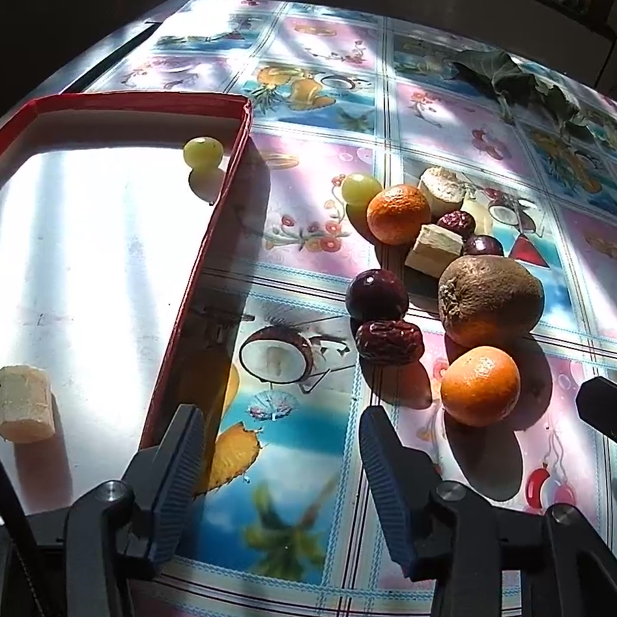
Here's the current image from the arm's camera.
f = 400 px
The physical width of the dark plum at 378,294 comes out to 3.0 cm.
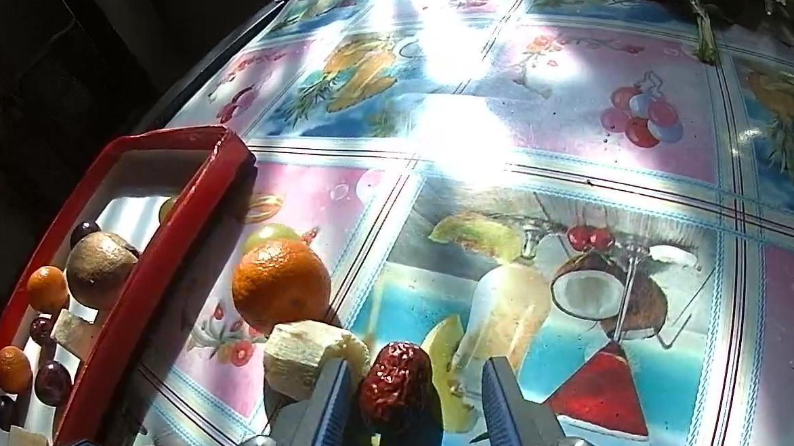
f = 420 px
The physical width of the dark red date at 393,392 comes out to 2.1 cm.
